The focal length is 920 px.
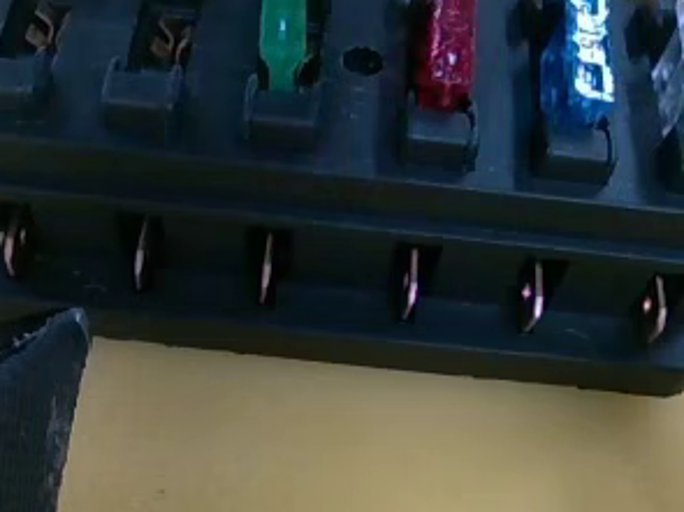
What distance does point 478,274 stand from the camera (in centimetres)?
11.3

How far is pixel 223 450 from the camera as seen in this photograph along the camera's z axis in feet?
0.373

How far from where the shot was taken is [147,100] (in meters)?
0.099

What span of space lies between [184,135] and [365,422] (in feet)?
0.141

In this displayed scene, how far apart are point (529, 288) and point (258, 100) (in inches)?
1.58

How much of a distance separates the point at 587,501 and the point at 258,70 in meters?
0.066

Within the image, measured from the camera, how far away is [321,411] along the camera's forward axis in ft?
0.387

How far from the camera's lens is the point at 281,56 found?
0.103m

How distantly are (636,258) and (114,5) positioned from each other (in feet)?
0.229

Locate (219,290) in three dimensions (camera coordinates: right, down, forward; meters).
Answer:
(-0.016, 0.004, 0.115)

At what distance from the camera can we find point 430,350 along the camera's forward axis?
0.116 metres

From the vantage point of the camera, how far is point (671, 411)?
0.123 metres

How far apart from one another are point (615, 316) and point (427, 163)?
3.4 centimetres

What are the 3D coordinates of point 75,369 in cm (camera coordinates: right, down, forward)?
(-2.9, 1.2, 9.8)

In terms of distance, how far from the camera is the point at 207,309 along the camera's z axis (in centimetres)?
11.4

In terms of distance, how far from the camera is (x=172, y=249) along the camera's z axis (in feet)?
0.368

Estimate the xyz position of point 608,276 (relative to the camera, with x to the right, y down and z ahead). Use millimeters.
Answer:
(32, 2, 112)

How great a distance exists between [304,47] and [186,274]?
0.105ft
